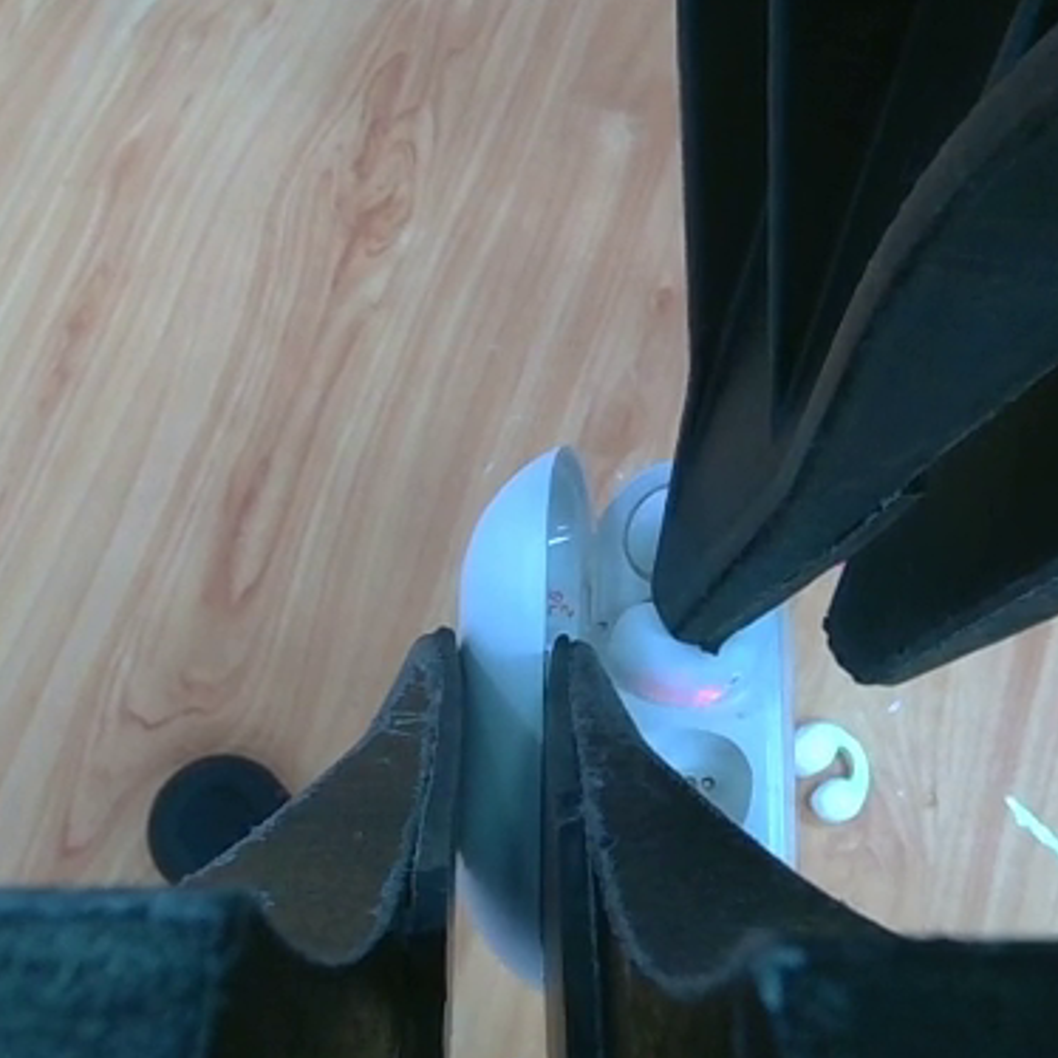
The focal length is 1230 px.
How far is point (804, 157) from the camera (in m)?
0.109
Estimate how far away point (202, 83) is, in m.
0.433
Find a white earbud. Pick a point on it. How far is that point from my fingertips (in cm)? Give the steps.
Where the fingertips would meet: at (505, 659), depth ≈ 14.9 cm
White earbud: at (824, 742), depth ≈ 34.3 cm
Forward = object depth − fingertip depth = 34.3 − 14.9 = 19.4 cm
Right of the fingertips ≈ 8.8 cm
Down from the fingertips ≈ 4.6 cm
Distance = √(forward² + right² + down²) = √(19.4² + 8.8² + 4.6²) = 21.8 cm
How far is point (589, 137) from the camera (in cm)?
42.4
